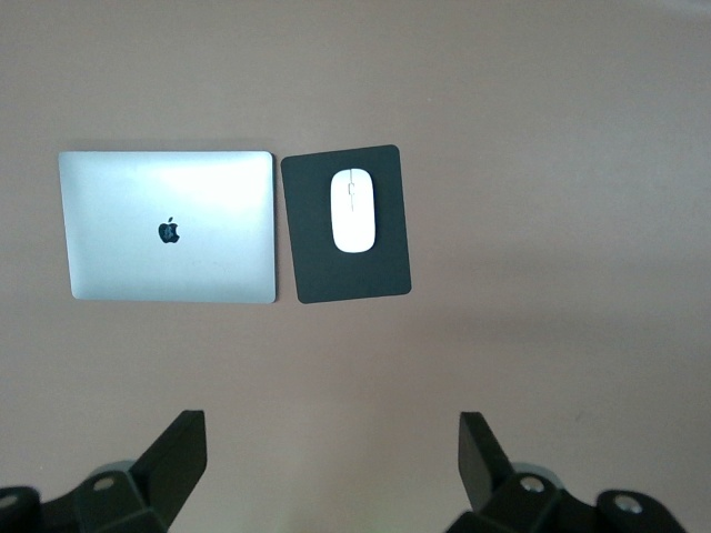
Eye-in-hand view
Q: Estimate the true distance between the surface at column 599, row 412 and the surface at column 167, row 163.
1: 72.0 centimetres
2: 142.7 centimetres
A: 1
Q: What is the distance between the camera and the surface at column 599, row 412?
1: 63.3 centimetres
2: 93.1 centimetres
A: 1
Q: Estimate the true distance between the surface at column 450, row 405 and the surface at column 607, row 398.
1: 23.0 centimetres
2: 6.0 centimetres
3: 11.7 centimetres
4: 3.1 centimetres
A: 1
